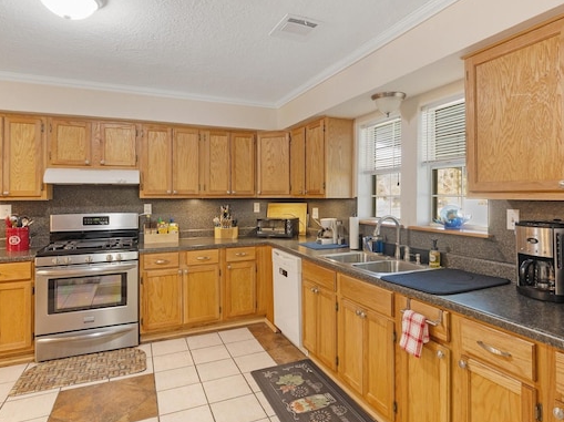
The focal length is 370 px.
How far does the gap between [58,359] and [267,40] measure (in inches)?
125

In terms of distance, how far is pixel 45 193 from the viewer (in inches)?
142

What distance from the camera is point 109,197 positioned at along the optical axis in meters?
4.06

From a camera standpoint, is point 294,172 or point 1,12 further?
point 294,172

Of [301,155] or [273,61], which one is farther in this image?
[301,155]

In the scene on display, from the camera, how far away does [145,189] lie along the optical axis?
3.95 metres

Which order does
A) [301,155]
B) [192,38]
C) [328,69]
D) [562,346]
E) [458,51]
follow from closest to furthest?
[562,346] < [458,51] < [192,38] < [328,69] < [301,155]

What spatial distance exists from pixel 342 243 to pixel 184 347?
178 centimetres

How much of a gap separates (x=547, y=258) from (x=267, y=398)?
197 cm

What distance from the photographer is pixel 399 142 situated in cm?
324

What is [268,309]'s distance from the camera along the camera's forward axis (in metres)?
4.07

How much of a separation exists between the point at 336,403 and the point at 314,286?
84cm

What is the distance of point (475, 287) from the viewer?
191 cm

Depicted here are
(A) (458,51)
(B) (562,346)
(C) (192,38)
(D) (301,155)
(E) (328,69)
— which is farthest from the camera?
(D) (301,155)

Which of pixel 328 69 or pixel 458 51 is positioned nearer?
pixel 458 51

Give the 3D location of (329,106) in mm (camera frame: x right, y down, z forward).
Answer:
(430, -936, 3259)

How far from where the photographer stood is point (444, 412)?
177cm

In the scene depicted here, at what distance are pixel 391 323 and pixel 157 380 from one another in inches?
74.4

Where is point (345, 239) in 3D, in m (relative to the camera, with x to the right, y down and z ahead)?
(0.62, 0.28, 3.60)

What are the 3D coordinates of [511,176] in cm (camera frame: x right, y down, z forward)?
(113, -17, 177)

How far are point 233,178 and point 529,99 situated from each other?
3142 millimetres

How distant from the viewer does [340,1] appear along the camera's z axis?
6.69 feet

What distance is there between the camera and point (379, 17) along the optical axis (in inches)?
86.4
